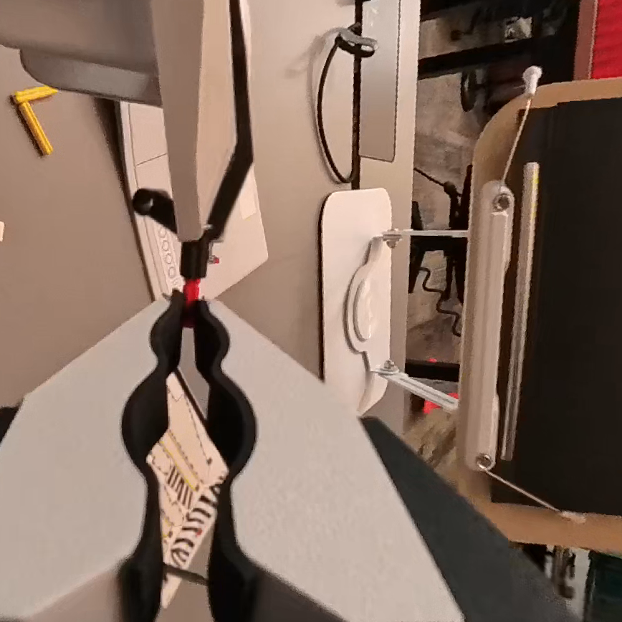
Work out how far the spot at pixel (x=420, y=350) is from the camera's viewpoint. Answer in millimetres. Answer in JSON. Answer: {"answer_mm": 3289}
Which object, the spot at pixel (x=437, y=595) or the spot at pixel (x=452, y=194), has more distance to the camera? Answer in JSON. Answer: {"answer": "spot at pixel (x=452, y=194)"}
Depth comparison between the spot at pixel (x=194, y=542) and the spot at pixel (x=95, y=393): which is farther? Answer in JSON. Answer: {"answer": "spot at pixel (x=194, y=542)"}
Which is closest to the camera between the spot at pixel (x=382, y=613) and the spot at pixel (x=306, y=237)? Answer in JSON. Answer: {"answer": "spot at pixel (x=382, y=613)"}
